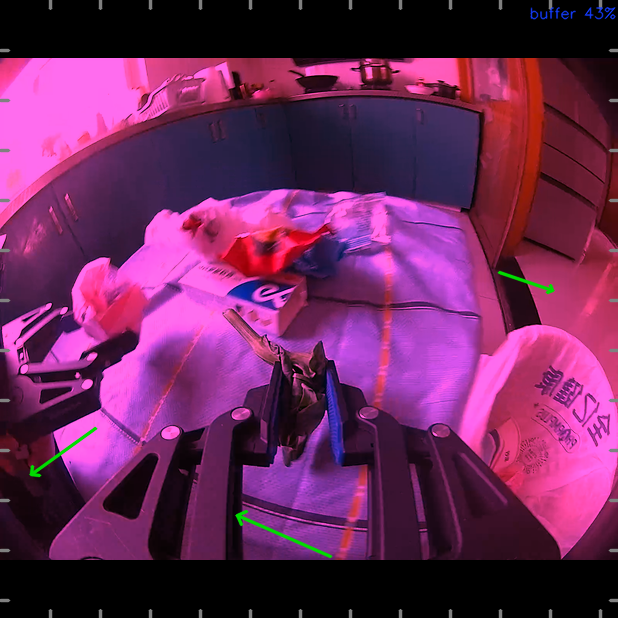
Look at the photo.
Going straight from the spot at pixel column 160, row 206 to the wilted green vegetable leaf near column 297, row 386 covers 88 centimetres.
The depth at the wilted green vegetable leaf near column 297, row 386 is 11 centimetres.
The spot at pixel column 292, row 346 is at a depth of 18 centimetres.
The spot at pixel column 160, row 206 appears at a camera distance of 69 centimetres.
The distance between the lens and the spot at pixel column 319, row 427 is 13 centimetres.
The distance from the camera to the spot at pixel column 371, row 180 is 142 centimetres.
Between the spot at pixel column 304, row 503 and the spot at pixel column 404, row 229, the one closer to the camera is the spot at pixel column 304, row 503.
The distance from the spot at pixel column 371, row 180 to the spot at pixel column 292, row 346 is 160 centimetres.
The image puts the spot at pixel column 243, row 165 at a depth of 104 centimetres.
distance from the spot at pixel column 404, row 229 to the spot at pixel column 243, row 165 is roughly 110 centimetres
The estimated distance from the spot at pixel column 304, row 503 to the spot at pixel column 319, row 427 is 5 centimetres.
